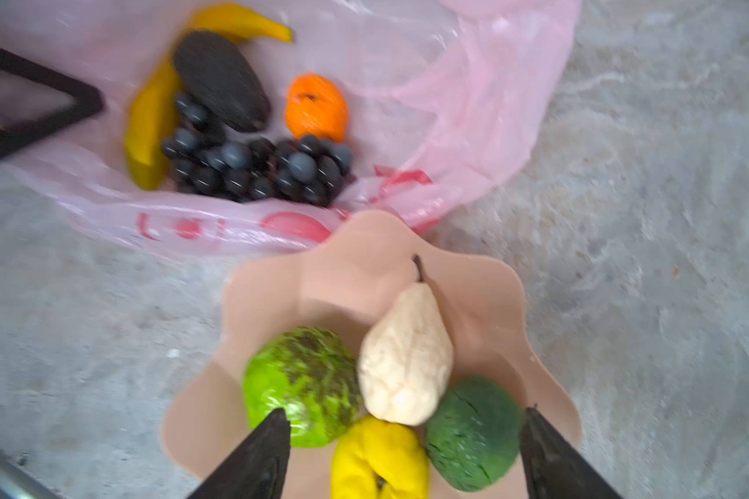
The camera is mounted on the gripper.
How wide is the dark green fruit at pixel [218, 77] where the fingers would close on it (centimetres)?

5 cm

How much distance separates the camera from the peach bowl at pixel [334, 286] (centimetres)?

23 cm

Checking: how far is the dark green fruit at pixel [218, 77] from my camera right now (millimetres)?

238 mm

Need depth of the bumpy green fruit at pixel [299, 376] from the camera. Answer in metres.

0.18 m

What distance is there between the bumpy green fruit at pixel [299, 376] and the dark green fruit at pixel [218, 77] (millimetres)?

232 mm

